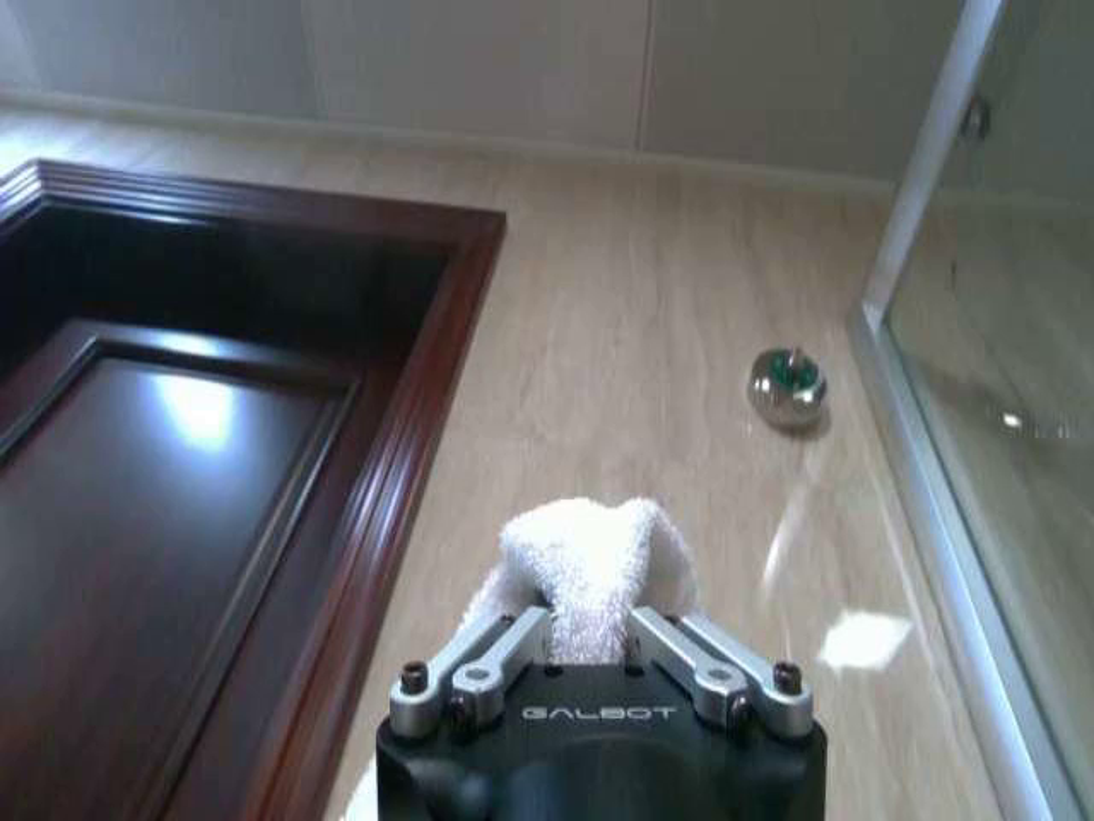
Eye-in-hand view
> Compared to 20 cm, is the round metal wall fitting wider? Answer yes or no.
no
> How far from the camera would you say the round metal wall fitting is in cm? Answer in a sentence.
It's about 68.4 cm away.
